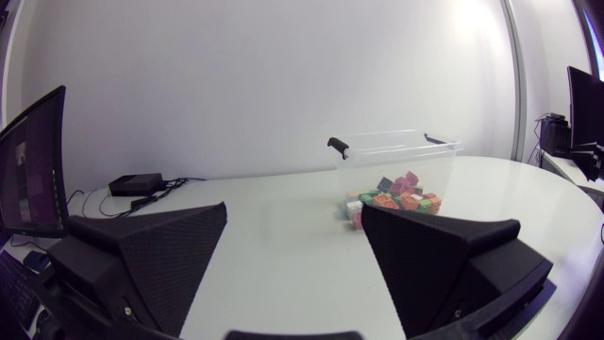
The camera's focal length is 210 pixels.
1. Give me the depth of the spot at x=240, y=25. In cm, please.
66.7
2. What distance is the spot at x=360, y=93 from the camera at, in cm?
75.4
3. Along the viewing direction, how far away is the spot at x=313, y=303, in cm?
25.3
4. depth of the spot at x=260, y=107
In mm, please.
751
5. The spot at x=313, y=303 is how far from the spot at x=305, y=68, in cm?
70.2
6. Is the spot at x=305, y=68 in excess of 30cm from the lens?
yes
